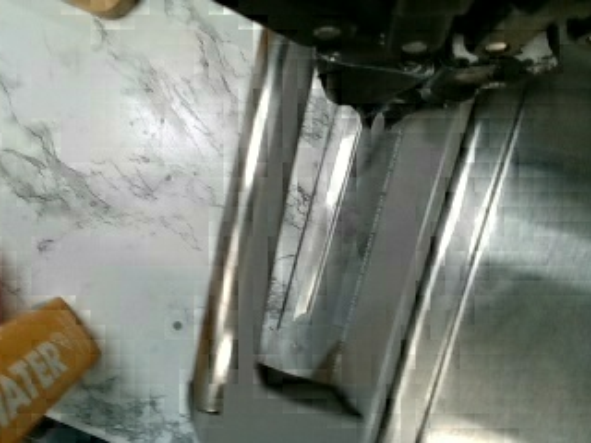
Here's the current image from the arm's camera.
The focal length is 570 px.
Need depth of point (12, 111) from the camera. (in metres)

0.380

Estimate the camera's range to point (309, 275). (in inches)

14.4

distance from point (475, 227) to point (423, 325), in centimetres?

3.5

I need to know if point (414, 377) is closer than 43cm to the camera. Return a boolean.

True

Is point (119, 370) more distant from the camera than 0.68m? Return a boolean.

False

